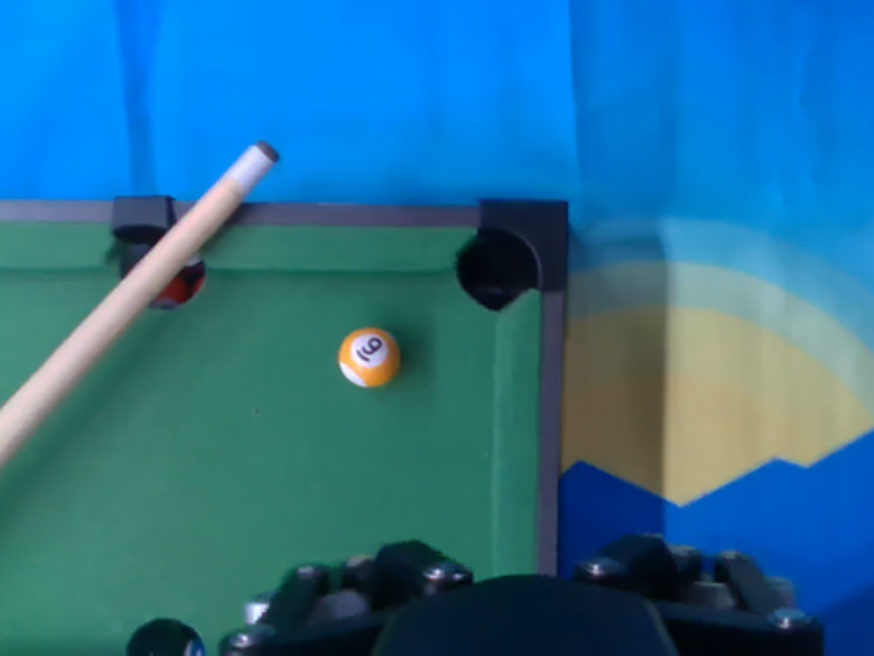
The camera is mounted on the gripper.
Query: Work out how far the cue stick at (71, 361) is from the pool ball at (368, 356). Round it.
Result: 0.12 meters
Query: Does the width of the pool ball at (368, 356) exceed 0.01 meters? Answer yes or no.
Result: yes
Query: what depth is the pool ball at (368, 356) at
Round it.
Result: 0.34 meters
